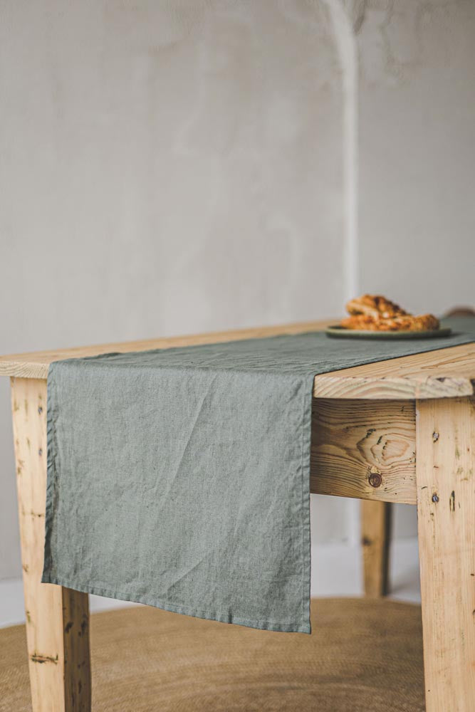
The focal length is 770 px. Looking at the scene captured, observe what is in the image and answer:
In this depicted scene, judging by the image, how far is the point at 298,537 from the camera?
117cm

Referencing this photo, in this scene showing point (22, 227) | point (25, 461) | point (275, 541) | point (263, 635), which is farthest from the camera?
point (22, 227)

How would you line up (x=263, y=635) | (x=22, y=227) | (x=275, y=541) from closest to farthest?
(x=275, y=541) < (x=263, y=635) < (x=22, y=227)

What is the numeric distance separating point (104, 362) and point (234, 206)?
191 centimetres

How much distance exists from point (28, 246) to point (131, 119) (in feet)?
2.11

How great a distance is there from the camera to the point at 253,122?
3184 millimetres

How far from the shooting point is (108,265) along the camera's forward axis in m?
2.98

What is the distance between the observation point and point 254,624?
47.8 inches

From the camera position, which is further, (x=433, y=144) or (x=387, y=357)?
(x=433, y=144)

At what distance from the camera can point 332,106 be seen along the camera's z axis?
3252 millimetres

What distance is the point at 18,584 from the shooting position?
2.82 metres

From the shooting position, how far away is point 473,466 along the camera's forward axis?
45.3 inches

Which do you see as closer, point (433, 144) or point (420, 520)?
point (420, 520)

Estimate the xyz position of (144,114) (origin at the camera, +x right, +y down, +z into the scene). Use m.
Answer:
(-0.36, -0.94, 3.00)

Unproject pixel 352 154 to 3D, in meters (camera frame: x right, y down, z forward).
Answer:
(0.48, -0.85, 3.23)

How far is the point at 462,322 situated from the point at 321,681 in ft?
3.71

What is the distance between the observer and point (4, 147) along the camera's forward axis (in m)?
2.78

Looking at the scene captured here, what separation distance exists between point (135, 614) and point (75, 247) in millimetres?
1352

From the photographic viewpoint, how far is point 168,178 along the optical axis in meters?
3.07

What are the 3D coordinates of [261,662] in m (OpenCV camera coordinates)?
(0.07, 0.86, 2.17)

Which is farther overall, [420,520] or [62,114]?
[62,114]

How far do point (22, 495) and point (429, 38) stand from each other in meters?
2.67

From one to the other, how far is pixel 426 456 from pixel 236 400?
301 millimetres
